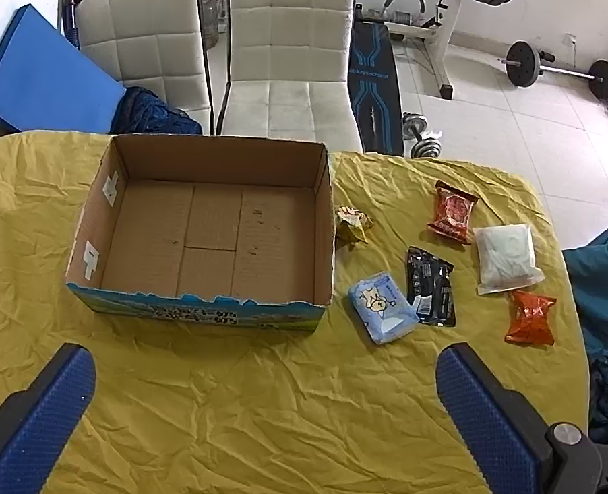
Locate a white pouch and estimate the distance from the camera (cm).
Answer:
(505,257), 62.1 cm

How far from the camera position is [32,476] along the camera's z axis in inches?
2.90

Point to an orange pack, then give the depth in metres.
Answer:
[530, 319], 0.577 metres

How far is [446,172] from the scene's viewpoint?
753 mm

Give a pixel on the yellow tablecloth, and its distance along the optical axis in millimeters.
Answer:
[228, 414], 506 millimeters

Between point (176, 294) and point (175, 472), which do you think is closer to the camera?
point (175, 472)

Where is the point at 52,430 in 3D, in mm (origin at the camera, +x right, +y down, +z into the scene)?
(-65, 51, 87)

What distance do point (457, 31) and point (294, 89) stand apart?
163.7cm

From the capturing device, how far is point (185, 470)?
18.26 inches

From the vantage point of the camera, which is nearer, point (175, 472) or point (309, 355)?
point (175, 472)

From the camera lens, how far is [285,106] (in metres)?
1.258

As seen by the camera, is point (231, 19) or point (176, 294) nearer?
point (176, 294)

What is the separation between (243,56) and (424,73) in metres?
1.325

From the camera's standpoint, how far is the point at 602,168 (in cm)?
194.7

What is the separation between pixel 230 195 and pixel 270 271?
0.151m

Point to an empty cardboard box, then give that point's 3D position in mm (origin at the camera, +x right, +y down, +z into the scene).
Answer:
(100,232), at (-301, -20, 561)

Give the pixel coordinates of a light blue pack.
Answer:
(383,307)

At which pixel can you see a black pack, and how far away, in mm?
(431, 285), 616 mm

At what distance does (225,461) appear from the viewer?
1.563ft

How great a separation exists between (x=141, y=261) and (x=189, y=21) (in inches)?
29.71

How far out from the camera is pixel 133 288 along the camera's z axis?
0.573 meters

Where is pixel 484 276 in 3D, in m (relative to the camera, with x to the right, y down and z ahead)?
(0.299, 0.051, 0.634)

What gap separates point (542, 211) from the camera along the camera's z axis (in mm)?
731
